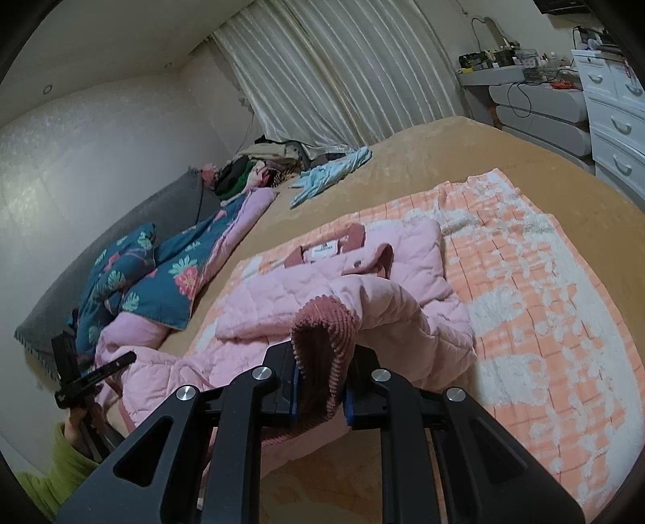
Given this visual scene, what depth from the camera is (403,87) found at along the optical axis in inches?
79.24

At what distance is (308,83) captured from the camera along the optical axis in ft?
7.042

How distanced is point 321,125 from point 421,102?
1.152 m

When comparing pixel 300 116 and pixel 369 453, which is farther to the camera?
pixel 300 116

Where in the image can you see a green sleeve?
[61,476]

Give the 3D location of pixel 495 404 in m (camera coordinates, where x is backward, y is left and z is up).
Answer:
(-0.194, -0.198, -0.158)

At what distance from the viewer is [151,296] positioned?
2.703 feet

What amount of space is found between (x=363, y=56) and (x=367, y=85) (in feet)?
1.171

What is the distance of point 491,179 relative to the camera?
0.516 meters

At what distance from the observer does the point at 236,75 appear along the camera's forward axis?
2.151m

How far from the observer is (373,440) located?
9.58 inches

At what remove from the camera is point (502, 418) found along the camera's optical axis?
17.5cm

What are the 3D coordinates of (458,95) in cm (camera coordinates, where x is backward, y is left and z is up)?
(-190.0, -149.8, 183.1)

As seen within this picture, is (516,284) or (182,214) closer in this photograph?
(516,284)

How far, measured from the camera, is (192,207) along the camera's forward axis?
6.337 ft

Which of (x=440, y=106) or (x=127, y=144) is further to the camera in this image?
(x=440, y=106)

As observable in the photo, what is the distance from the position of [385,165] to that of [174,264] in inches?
40.85

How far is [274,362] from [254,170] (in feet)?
7.517
